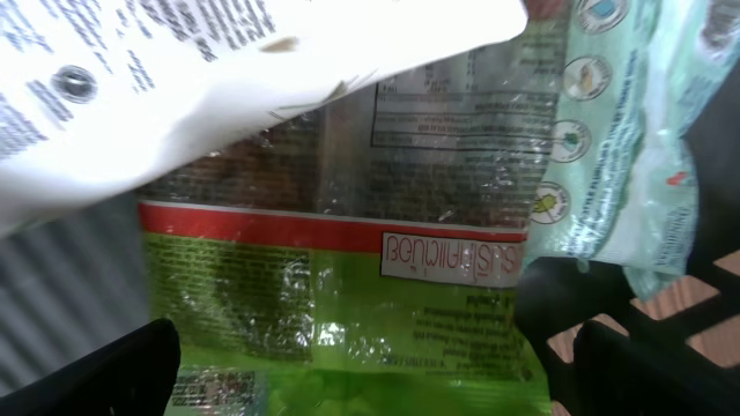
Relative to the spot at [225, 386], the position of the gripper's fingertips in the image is higher.
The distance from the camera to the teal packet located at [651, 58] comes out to 0.104 meters.
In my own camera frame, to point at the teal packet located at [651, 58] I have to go up.
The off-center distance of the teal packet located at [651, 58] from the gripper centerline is 0.079 meters to the right.
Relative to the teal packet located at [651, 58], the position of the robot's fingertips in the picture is lower.
